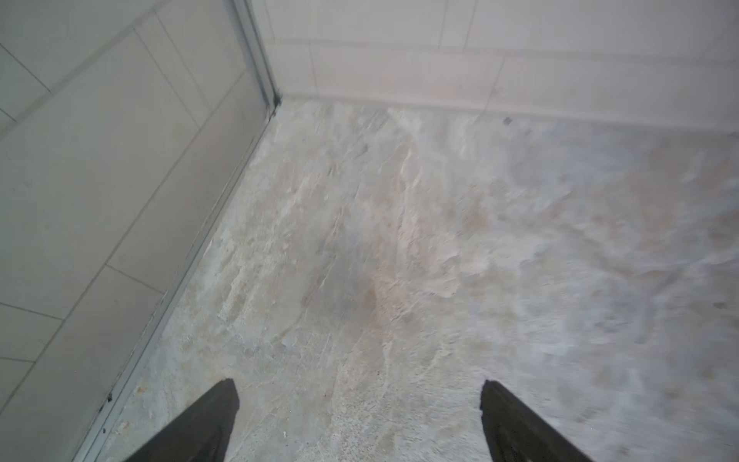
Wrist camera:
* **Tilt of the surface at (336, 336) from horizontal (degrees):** 0
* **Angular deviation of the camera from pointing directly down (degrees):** 30
